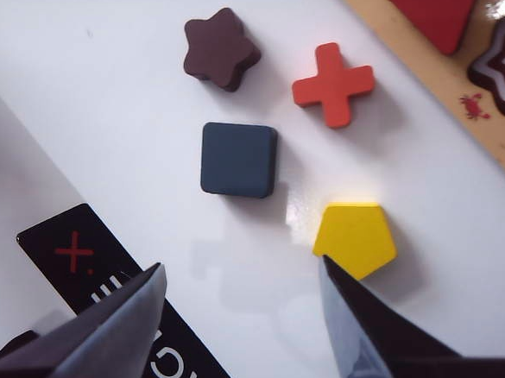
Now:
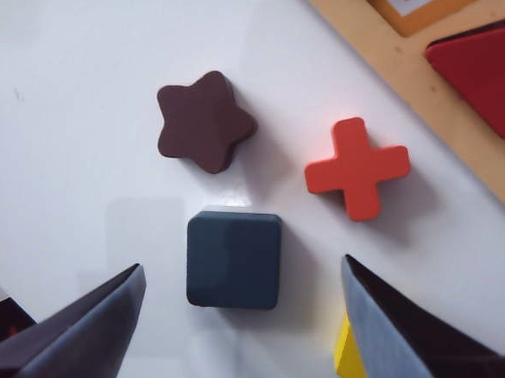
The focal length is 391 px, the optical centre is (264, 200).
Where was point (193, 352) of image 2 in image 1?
[207, 240]
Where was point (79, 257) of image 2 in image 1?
[126, 159]
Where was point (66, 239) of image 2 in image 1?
[118, 145]
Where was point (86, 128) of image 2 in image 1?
[135, 58]
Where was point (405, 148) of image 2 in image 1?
[370, 68]
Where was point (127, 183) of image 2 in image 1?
[163, 101]
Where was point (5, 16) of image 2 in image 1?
out of view
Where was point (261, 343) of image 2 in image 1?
[258, 235]
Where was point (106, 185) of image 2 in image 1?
[148, 102]
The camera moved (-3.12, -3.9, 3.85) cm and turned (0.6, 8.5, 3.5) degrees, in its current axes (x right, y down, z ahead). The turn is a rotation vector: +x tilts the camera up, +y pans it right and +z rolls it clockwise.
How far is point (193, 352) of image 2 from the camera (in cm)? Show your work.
Match in image 1: (207, 240)
Lens distortion: small
Corrected for the turn = (207, 240) rotated by (-0.6, -8.5, -3.5) degrees = (149, 251)
Parallax in y = 251 - 352 = -101 px
Pixels from centre = 251 - 200 = 51 px
Depth = (focal length * move down - pixels from centre * move ahead) / parallax = (391 * (-3.9) - 51 * 3.85) / (-101) = (-1524.9 - 196.35) / (-101) = -1721.25 / (-101) = 17.0 cm
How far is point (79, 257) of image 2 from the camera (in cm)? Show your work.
Match in image 1: (126, 159)
Lens distortion: small
Corrected for the turn = (126, 159) rotated by (-0.6, -8.5, -3.5) degrees = (54, 171)
Parallax in y = 171 - 257 = -86 px
Pixels from centre = 171 - 200 = -29 px
Depth = (focal length * move down - pixels from centre * move ahead) / parallax = (391 * (-3.9) - (-29) * 3.85) / (-86) = (-1524.9 - (-111.65)) / (-86) = -1413.25 / (-86) = 16.4 cm
